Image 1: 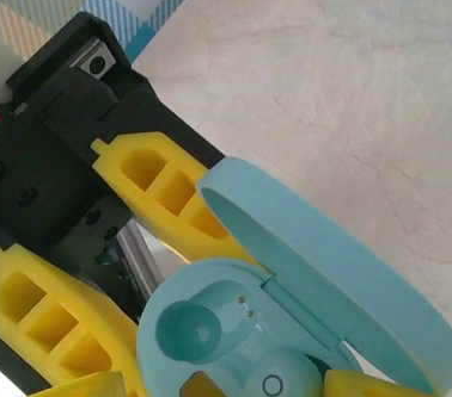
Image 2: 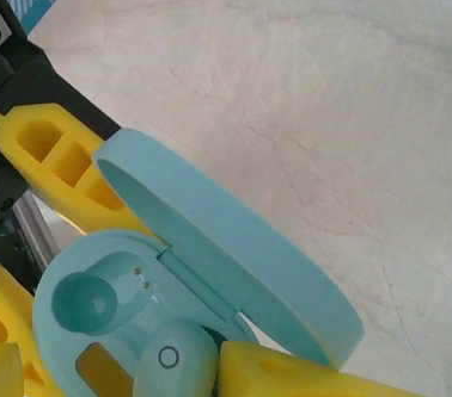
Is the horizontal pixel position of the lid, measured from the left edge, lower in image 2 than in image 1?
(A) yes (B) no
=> A
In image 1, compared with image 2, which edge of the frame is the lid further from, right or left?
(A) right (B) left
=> B
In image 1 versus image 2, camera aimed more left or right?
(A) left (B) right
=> A
